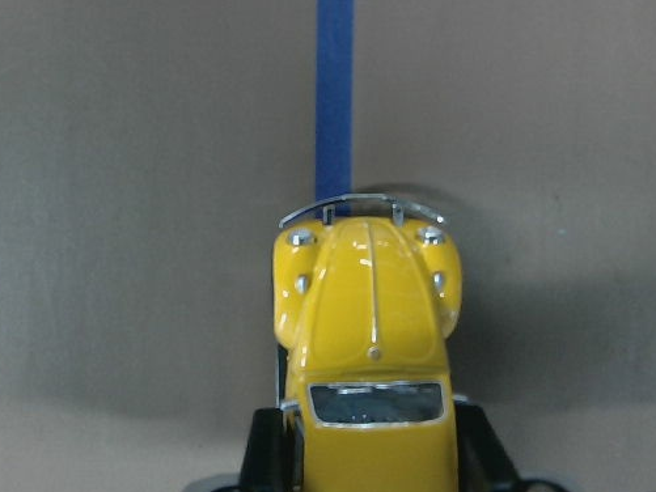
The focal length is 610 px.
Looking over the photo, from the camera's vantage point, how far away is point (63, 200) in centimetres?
16.8

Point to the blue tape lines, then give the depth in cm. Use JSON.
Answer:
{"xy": [335, 59], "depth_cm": 16.8}

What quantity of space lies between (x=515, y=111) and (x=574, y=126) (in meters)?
0.018

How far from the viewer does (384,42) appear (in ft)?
0.552

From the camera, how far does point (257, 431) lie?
0.144 meters

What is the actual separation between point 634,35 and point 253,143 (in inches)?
4.44

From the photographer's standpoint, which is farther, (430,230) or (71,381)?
(71,381)

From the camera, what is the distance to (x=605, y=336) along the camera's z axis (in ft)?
0.598

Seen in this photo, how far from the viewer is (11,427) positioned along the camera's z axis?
6.85 inches

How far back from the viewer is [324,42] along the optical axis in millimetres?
167

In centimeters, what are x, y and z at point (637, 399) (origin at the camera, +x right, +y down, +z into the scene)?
(9.3, 4.6, 18.5)

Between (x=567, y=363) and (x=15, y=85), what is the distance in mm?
176

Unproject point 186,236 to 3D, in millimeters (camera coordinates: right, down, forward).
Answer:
(-40, -3, 171)

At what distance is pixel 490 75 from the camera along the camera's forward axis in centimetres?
17.1

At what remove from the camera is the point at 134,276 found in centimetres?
17.1

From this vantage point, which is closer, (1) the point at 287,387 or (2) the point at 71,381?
(1) the point at 287,387

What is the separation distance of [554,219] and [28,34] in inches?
6.15
